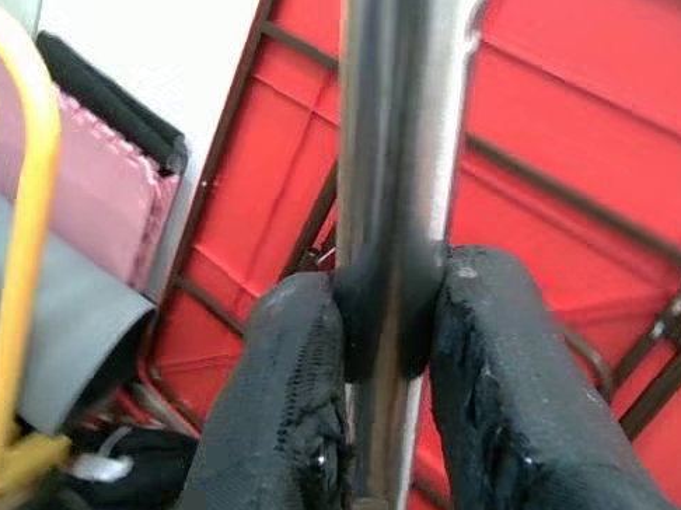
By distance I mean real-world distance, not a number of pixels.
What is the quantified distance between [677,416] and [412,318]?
24.46 inches

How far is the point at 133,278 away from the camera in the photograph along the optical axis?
999 millimetres

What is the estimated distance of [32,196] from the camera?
684mm

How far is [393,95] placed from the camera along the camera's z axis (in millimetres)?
75

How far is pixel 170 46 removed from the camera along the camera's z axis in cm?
94.7

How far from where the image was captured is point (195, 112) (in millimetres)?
940

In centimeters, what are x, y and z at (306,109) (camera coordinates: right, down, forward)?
(-4.7, -19.5, 76.8)

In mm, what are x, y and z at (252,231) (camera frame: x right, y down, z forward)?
(-130, -34, 844)

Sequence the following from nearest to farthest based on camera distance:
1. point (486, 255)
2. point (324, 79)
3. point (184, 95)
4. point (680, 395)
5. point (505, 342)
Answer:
point (505, 342) < point (486, 255) < point (680, 395) < point (324, 79) < point (184, 95)

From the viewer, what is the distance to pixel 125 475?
97.2 centimetres

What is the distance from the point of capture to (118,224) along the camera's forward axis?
0.967 metres

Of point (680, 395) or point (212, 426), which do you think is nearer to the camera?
point (212, 426)

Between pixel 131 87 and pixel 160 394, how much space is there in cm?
54.6

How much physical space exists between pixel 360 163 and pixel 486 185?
59.5 centimetres

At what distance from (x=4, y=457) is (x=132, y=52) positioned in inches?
28.08

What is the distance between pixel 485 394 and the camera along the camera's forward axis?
0.065 metres

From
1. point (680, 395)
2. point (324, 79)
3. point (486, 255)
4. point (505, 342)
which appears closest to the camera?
point (505, 342)

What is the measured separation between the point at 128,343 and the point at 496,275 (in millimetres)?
964

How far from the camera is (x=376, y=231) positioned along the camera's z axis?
8.3 cm

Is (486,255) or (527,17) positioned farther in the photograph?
(527,17)

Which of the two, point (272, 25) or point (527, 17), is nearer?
point (527, 17)

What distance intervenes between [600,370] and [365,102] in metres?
0.578

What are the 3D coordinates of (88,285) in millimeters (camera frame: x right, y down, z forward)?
(-395, 47, 881)
